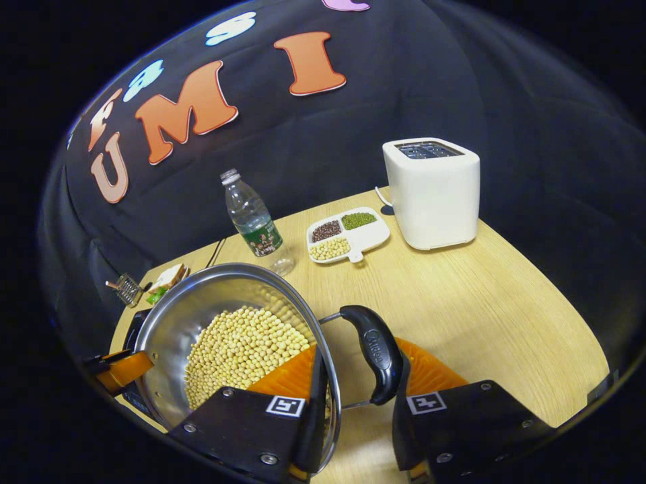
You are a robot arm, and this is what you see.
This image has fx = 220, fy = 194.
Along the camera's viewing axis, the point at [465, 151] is 24 cm out.
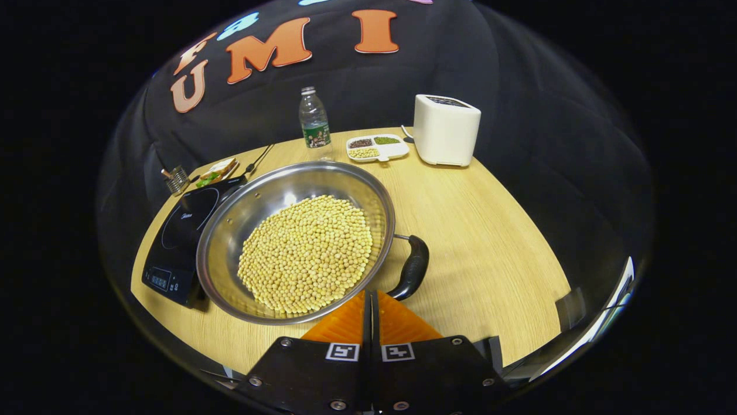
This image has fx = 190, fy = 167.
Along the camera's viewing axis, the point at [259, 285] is 20 cm out.
